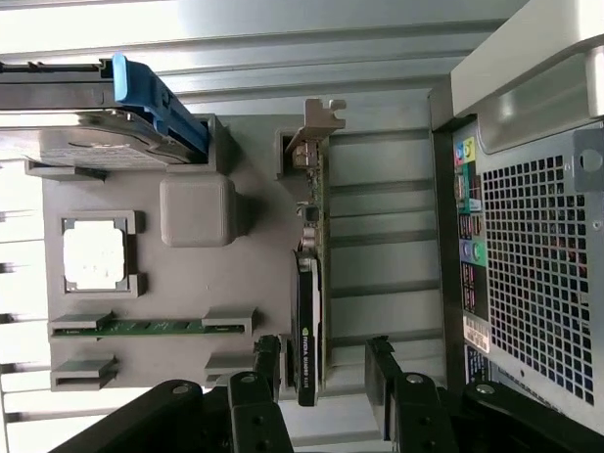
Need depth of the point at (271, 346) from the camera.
The point at (271, 346) sits about 137 millimetres away.

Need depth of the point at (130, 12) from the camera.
The point at (130, 12) sits about 297 millimetres away.

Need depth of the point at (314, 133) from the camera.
The point at (314, 133) sits about 193 millimetres away.

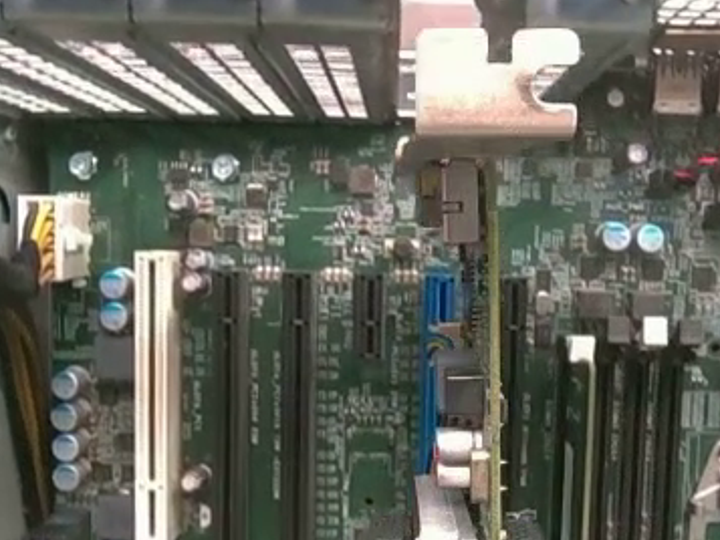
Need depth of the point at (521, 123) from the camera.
The point at (521, 123) sits about 115 millimetres away.

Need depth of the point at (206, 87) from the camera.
The point at (206, 87) sits about 181 millimetres away.

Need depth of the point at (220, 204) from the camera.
The point at (220, 204) sits about 237 millimetres away.

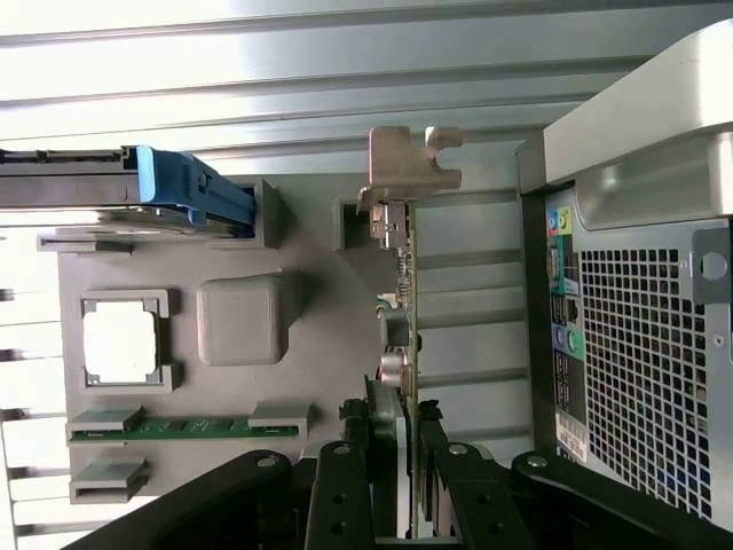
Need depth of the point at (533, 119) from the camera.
The point at (533, 119) sits about 293 millimetres away.

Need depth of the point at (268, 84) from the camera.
The point at (268, 84) sits about 291 millimetres away.

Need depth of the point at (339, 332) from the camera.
The point at (339, 332) sits about 295 millimetres away.

